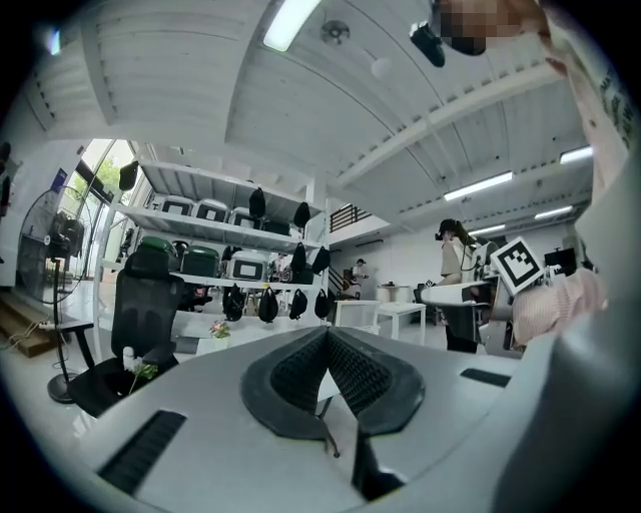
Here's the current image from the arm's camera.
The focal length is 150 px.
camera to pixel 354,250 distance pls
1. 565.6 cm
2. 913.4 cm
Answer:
1
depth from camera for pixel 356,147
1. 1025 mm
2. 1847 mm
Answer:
2
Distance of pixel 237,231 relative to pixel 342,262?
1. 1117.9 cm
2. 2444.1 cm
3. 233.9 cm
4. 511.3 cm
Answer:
4
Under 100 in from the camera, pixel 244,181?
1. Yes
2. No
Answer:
1
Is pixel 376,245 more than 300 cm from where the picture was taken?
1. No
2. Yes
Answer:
2
